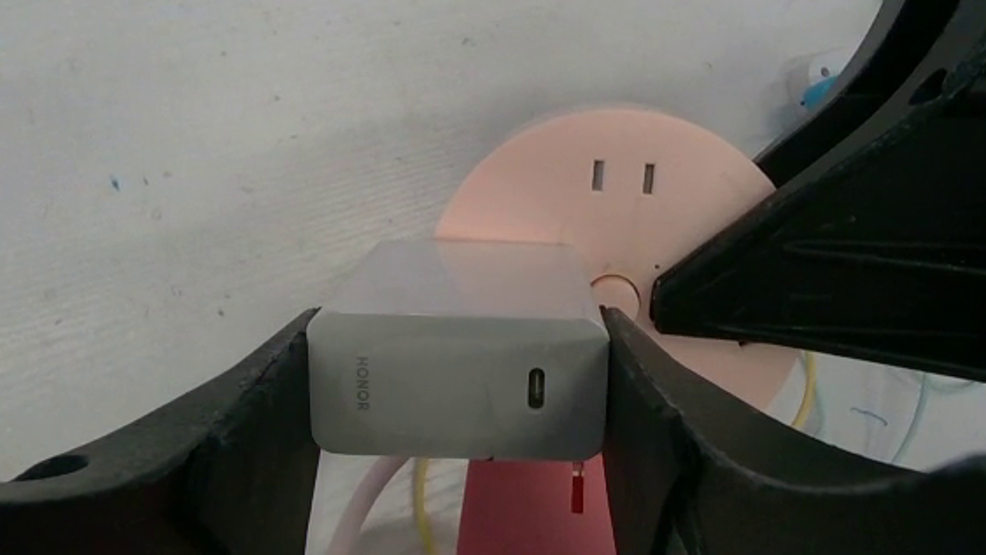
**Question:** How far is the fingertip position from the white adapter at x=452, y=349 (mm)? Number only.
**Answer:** 27

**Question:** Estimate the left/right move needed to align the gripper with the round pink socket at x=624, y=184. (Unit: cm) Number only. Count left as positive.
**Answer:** -4

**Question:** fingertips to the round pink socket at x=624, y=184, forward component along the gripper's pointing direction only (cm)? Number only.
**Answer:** 4

